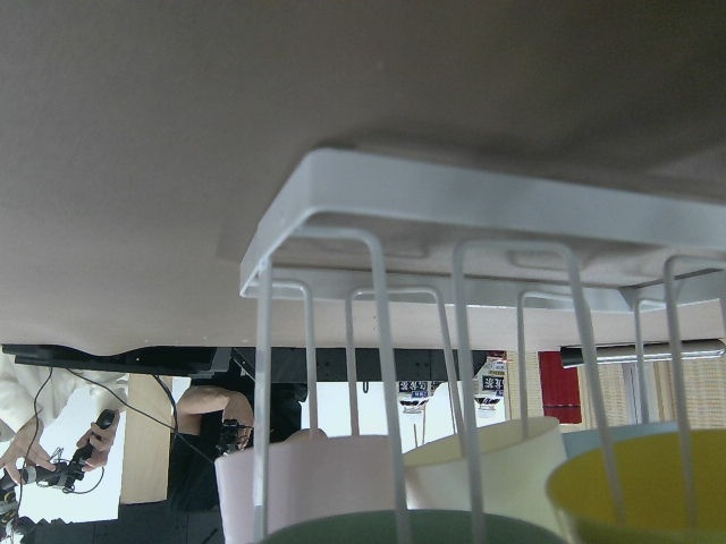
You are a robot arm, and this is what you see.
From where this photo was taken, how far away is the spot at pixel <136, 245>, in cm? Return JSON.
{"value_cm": 20.4}
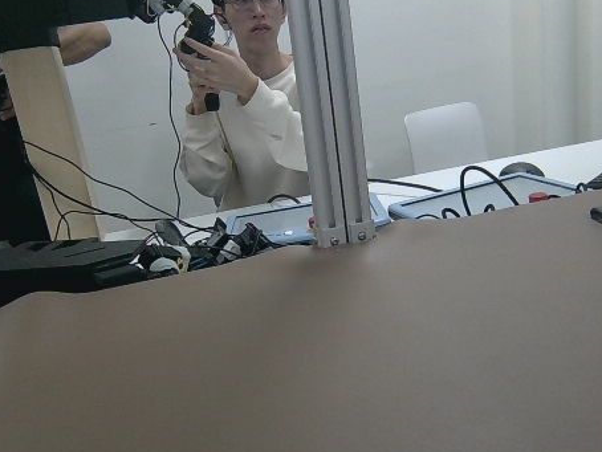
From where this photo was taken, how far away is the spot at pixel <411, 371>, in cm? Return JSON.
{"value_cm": 42.8}
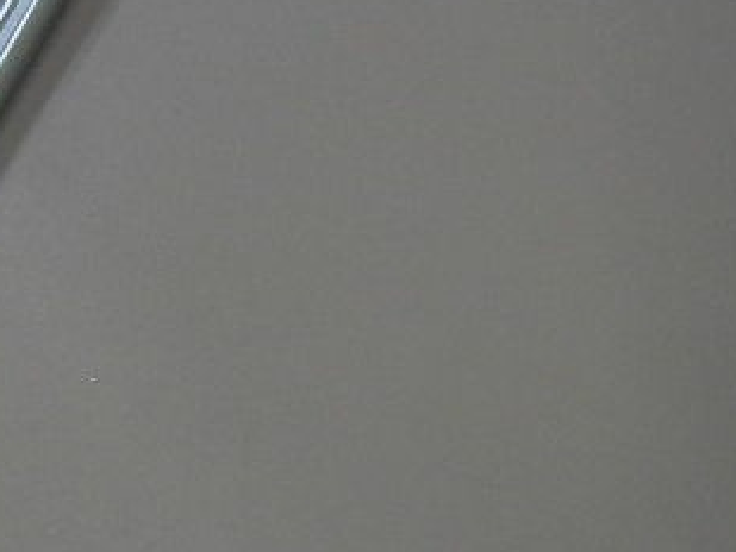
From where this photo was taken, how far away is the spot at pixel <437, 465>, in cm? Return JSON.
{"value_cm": 46.1}
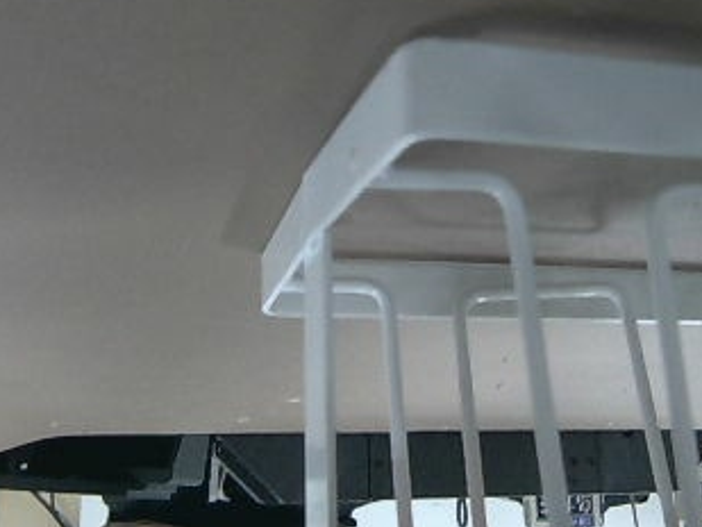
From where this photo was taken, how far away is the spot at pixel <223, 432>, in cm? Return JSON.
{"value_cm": 72.1}
